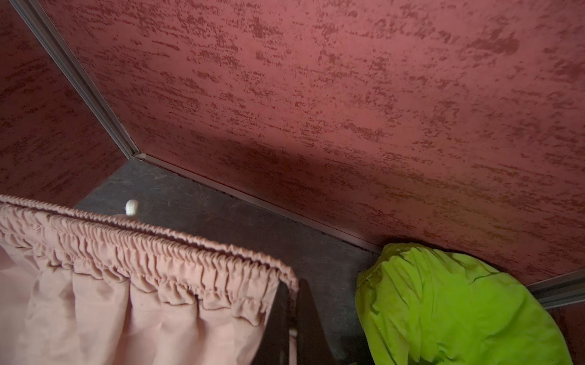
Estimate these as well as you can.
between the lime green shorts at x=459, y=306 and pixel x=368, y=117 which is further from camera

the lime green shorts at x=459, y=306

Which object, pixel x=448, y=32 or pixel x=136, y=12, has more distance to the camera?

pixel x=136, y=12

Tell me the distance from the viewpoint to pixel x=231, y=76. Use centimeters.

37.3 cm

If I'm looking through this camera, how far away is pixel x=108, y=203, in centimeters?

61.2 cm

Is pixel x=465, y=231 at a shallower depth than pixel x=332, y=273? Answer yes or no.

yes

